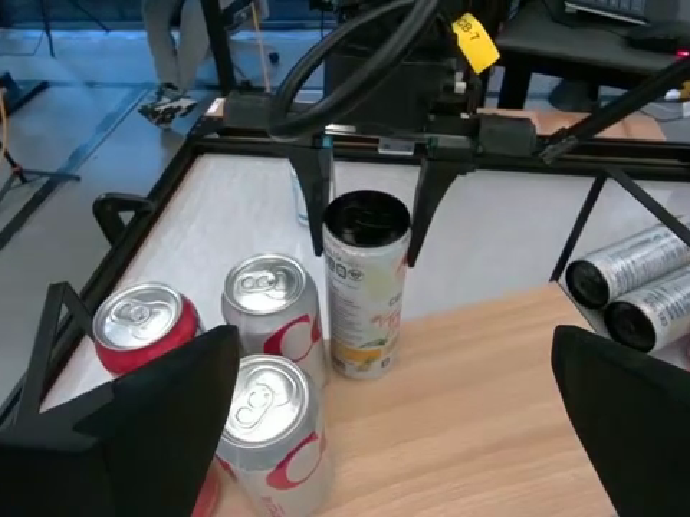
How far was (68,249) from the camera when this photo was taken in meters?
1.797

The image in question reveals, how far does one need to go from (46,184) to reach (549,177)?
2.189 meters

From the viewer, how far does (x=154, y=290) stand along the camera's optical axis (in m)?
0.303

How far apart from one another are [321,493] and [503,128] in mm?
254

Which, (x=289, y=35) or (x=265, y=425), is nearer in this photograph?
(x=265, y=425)

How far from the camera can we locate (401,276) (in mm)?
311

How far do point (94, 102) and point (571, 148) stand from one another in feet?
8.946

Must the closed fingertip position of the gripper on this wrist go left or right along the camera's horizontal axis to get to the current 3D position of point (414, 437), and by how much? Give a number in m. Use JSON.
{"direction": "right", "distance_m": 0.041}

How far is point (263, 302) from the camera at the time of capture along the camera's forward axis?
296 mm

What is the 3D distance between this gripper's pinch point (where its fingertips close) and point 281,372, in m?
0.162

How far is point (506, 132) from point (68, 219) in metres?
2.070

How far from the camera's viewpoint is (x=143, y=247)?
1.869 feet

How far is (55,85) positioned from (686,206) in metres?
3.221

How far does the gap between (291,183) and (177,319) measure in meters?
0.389

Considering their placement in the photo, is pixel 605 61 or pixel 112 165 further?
pixel 112 165

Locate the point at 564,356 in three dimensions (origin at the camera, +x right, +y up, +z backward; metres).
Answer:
(0.048, -0.021, -0.100)

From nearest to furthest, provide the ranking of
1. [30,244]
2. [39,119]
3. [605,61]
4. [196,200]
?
[196,200], [605,61], [30,244], [39,119]

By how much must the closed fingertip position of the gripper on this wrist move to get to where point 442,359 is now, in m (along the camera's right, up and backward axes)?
(0.071, -0.066, -0.284)

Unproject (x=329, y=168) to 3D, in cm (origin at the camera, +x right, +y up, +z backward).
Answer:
(-0.9, 5.5, -28.5)

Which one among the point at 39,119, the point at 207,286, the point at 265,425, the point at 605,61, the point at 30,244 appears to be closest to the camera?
the point at 265,425

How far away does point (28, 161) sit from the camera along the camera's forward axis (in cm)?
222.5

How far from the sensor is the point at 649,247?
1.537 feet

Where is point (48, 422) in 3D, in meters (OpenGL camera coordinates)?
(-0.040, -0.022, -0.062)

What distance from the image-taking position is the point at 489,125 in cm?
26.3

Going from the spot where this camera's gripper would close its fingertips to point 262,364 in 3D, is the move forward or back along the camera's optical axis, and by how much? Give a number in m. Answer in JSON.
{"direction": "forward", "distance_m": 0.152}

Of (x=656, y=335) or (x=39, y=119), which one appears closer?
(x=656, y=335)

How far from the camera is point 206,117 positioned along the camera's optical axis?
0.761 meters
